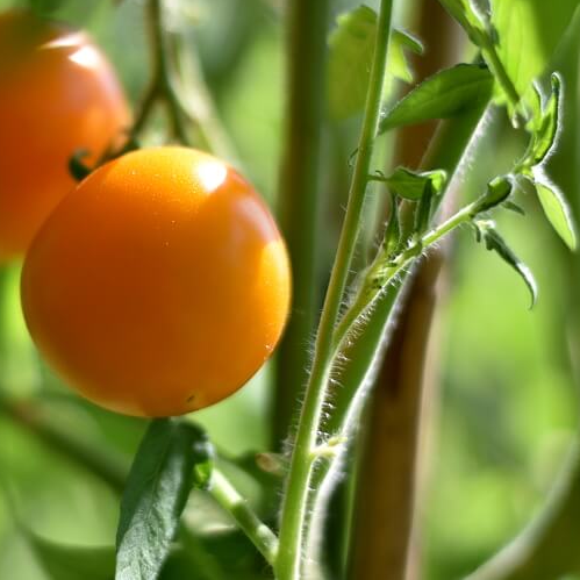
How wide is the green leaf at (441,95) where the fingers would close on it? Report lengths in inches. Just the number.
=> 0.3
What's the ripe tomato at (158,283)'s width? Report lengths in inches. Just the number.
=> 1.8
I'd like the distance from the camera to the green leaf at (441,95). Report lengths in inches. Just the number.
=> 10.8
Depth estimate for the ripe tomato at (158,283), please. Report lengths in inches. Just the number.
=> 11.1
